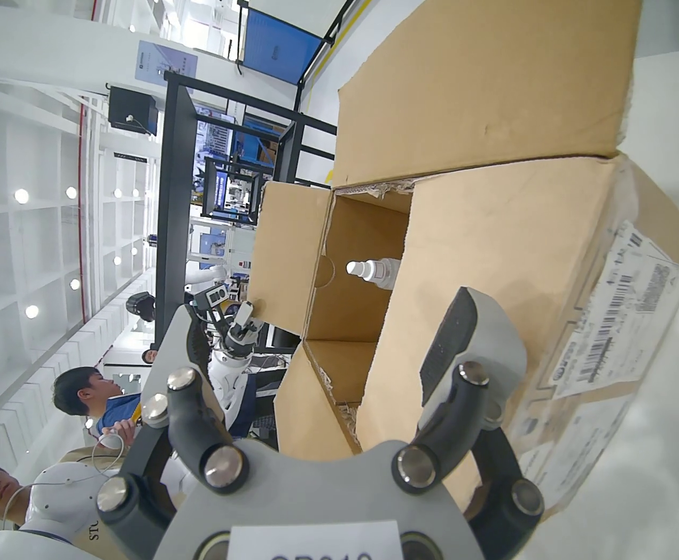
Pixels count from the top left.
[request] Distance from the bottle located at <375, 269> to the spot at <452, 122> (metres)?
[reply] About 0.195 metres apart.
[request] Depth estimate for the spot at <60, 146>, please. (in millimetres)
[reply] The camera is 2991 millimetres from the spot at <60, 146>.
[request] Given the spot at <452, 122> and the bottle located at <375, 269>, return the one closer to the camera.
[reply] Pretty sure it's the spot at <452, 122>.
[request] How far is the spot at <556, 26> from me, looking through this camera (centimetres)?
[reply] The spot at <556, 26> sits about 8.9 centimetres away.
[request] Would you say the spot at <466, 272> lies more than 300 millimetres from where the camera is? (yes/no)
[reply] no
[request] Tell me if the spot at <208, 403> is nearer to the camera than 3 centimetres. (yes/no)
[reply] no
